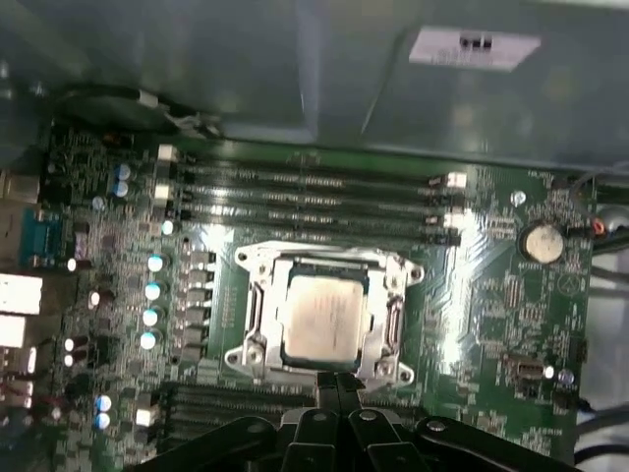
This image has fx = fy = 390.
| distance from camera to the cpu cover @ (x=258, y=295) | 0.207 metres |
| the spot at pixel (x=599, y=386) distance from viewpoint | 0.223 metres |
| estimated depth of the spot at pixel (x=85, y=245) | 0.212 metres |
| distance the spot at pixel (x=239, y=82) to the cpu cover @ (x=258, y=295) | 0.107 metres |
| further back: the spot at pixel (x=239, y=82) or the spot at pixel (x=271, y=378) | The spot at pixel (x=271, y=378) |
